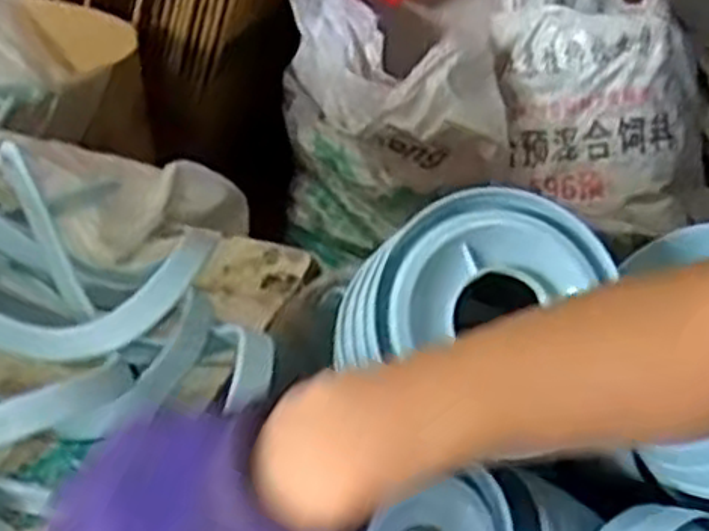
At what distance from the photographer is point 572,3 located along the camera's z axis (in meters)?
1.541

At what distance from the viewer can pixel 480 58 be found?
1539 mm

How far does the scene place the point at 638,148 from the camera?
149.4cm

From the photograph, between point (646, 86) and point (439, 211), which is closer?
point (439, 211)

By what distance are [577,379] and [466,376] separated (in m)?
0.045

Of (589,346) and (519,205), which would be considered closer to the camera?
(589,346)

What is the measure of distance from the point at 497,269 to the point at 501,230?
2.4 centimetres

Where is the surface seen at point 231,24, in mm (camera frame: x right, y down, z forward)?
(-177, -358, 1514)

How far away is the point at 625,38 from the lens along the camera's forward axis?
1.463 metres

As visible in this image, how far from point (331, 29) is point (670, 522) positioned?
1.092 metres

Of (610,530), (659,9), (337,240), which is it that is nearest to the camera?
(610,530)

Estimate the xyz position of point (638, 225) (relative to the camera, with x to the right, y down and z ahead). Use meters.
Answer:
(0.461, -0.066, 1.517)

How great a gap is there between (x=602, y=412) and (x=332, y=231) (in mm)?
1262

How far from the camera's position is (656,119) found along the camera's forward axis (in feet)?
4.873

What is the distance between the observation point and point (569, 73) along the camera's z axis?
4.887 feet

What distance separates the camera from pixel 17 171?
67.5cm

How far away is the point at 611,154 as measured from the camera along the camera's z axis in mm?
1493

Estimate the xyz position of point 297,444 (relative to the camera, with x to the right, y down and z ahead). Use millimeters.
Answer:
(-21, 68, 365)

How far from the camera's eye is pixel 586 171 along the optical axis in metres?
1.497

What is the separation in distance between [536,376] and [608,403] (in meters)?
0.032

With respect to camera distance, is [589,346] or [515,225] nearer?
[589,346]

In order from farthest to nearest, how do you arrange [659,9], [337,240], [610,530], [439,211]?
[337,240]
[659,9]
[610,530]
[439,211]

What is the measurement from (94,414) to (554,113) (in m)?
1.094
